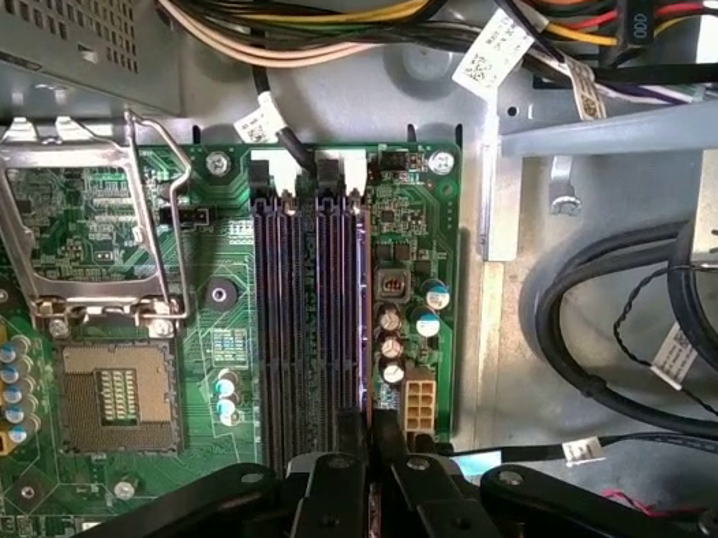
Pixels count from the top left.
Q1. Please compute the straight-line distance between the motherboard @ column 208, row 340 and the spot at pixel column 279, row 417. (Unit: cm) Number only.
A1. 3.6

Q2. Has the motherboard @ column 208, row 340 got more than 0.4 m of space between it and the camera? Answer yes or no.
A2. No

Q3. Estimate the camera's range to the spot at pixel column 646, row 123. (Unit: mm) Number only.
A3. 96

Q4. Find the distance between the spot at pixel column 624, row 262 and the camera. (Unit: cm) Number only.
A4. 18.8

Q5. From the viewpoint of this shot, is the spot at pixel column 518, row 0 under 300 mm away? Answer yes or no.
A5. Yes

